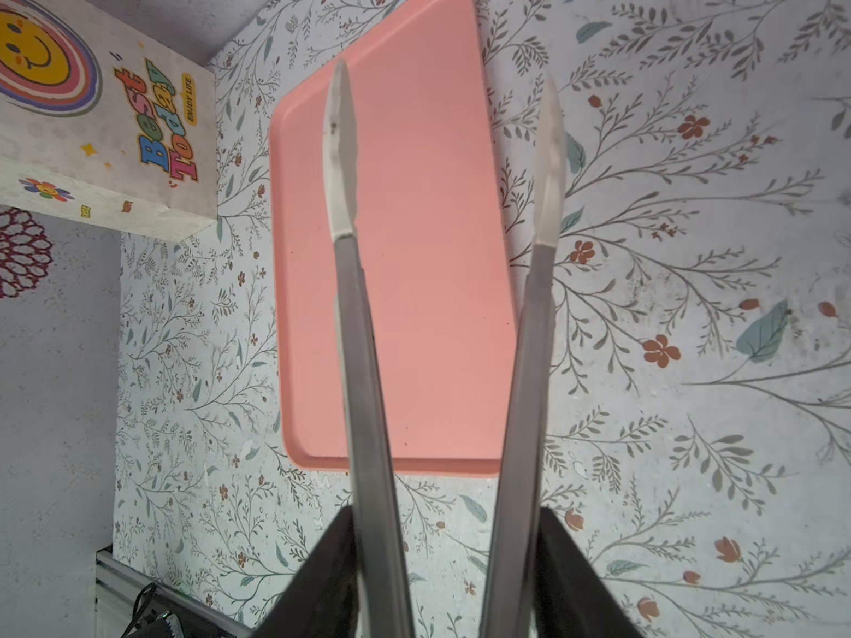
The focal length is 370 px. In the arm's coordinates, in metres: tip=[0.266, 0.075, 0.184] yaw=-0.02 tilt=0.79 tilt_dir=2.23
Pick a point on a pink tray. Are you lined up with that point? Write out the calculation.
Pink tray: at (427, 196)
Going straight down, the gripper lands at: (444, 528)
Error right in the picture ≈ -0.119 m
Error up in the picture ≈ 0.173 m
Picture right, in the arm's axes = (cos(yaw), sin(yaw)) = (cos(-0.02), sin(-0.02)) = (1.000, -0.020)
Picture up, in the arm's axes = (-sin(yaw), cos(yaw)) = (0.020, 1.000)
Move = error right · picture right + error up · picture up = -0.119 · (1.000, -0.020) + 0.173 · (0.020, 1.000) = (-0.116, 0.175) m
Target = tip + move = (0.266, 0.075) + (-0.116, 0.175) = (0.150, 0.250) m
Distance to move = √((-0.116)² + 0.175²) = 0.210 m
Lined up (within 0.02 m)? 0.210 ≥ 0.02, so no
